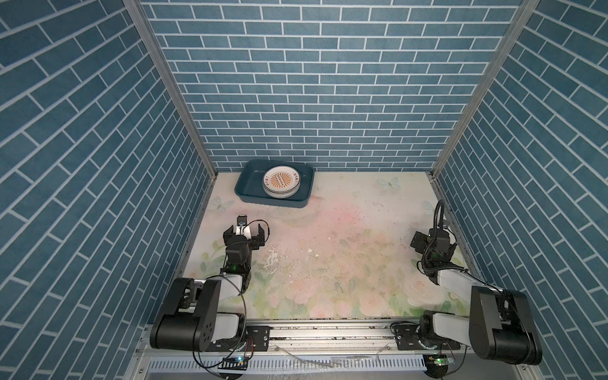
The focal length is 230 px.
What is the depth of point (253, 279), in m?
0.886
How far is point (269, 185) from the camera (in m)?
1.116
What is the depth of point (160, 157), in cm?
85.6
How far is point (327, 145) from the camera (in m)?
1.156
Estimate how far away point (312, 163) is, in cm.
125.4
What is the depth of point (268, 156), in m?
1.216
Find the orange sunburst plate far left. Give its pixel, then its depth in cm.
(280, 181), 113.0 cm
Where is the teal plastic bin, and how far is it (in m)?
(250, 191), 1.163 m
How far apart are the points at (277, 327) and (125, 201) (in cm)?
62.1
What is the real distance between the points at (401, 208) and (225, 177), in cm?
91.2
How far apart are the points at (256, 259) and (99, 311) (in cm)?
46.1
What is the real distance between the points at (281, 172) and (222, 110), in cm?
38.1
